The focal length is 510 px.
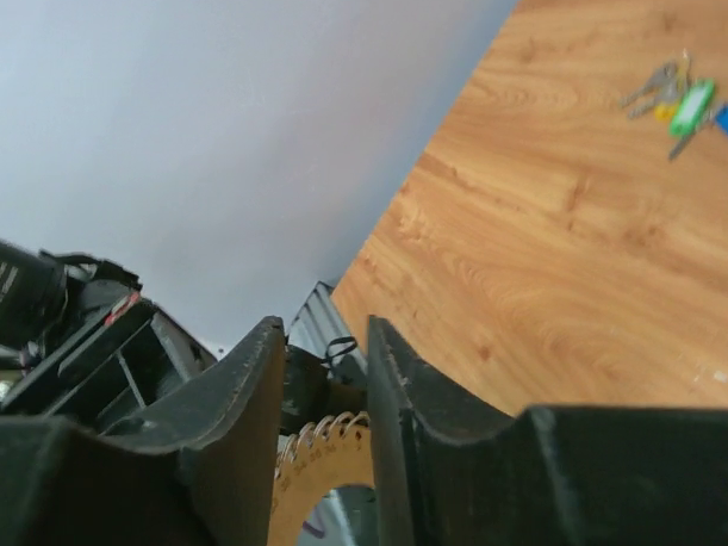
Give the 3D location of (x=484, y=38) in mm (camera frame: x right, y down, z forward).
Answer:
(181, -354, 780)

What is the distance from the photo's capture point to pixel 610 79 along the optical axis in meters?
0.518

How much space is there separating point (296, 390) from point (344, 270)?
0.369 m

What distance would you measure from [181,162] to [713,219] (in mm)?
620

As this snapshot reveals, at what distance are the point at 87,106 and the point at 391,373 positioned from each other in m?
0.704

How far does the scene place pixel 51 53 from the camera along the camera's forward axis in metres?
0.609

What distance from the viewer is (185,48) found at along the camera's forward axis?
658 mm

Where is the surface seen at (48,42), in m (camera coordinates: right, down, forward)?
(-0.396, -0.290, 0.604)

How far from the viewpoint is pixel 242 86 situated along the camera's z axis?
69.9 cm

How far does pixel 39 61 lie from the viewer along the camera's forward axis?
1.996 ft

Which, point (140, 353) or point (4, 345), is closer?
point (140, 353)

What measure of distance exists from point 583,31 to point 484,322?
350mm

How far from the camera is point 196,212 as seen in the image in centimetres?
74.5

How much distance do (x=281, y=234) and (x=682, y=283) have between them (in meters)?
0.557

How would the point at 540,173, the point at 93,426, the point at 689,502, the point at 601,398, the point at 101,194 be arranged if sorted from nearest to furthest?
the point at 689,502 < the point at 93,426 < the point at 601,398 < the point at 540,173 < the point at 101,194

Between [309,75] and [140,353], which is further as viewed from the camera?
[309,75]

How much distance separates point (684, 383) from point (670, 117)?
22.7cm

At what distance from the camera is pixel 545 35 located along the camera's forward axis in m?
0.640

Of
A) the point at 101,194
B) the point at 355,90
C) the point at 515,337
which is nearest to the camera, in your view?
the point at 515,337

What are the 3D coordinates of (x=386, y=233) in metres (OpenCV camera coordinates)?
(0.032, -0.059, 0.757)

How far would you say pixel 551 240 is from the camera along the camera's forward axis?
0.493 meters

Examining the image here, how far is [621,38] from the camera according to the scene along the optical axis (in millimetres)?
529

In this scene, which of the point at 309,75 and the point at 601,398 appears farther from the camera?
the point at 309,75
